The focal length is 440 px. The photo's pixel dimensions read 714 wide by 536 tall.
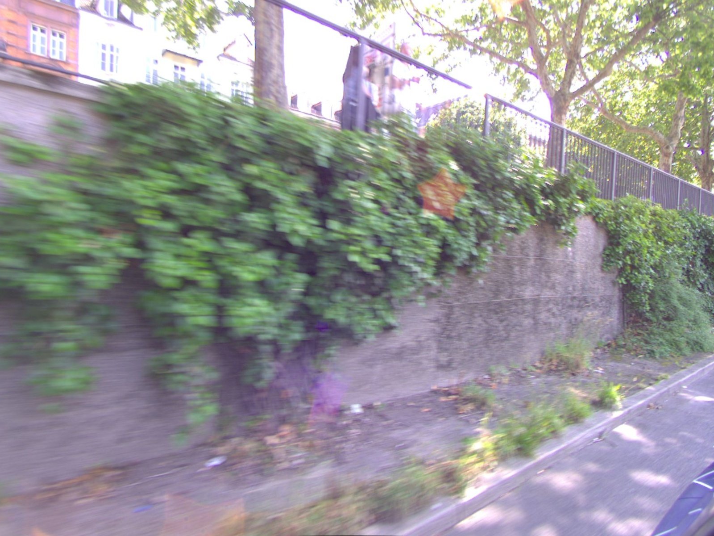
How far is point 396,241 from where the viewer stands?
3.20m

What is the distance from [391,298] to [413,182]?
0.98 meters

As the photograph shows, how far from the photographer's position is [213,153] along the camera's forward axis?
262 cm

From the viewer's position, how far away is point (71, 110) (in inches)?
93.9

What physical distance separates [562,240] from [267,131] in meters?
4.80

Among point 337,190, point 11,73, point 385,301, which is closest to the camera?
point 11,73

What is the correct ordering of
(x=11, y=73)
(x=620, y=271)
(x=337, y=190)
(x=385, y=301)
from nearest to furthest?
(x=11, y=73), (x=337, y=190), (x=385, y=301), (x=620, y=271)

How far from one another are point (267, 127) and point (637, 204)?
7.20m

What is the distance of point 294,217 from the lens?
2724mm

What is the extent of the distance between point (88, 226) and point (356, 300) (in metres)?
1.96

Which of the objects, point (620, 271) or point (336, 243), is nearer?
point (336, 243)

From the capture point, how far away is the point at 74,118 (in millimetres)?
2399

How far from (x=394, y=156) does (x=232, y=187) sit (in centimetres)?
146

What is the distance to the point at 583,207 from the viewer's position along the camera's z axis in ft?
18.6

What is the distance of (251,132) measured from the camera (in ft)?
8.67

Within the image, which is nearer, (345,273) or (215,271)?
(215,271)

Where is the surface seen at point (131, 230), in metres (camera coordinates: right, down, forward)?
(-1.23, -0.20, 2.41)

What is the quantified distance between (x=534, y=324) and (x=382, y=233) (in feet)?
11.6

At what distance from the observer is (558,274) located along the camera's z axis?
6233mm

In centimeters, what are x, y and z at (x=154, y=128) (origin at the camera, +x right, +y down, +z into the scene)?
(-112, -74, 242)

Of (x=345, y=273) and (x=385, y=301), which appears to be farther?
(x=385, y=301)

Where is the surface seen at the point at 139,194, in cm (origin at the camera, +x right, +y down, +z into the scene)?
(-111, -36, 225)

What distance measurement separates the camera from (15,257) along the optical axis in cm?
204
